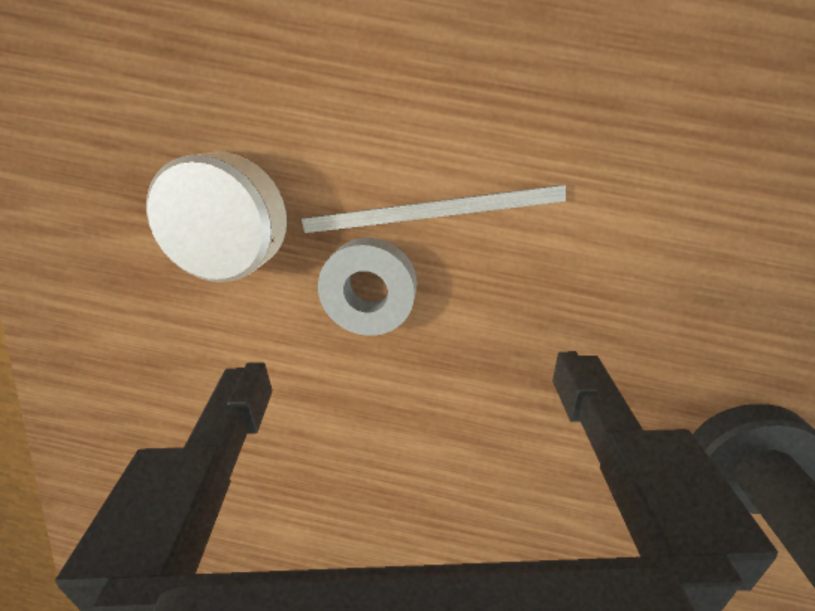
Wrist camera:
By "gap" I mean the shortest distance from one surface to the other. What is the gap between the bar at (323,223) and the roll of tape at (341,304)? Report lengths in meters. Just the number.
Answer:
0.010
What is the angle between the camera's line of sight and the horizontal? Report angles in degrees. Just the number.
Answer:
64
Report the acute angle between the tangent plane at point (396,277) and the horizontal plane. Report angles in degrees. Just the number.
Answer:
0
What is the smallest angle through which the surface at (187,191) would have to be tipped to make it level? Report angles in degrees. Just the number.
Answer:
0
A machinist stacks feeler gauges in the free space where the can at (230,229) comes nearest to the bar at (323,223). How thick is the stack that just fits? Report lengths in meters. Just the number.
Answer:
0.011
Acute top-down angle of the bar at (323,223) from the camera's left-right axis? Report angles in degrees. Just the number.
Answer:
9
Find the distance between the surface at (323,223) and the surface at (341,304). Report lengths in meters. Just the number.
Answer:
0.058
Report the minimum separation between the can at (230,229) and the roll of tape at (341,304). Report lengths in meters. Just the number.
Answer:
0.035
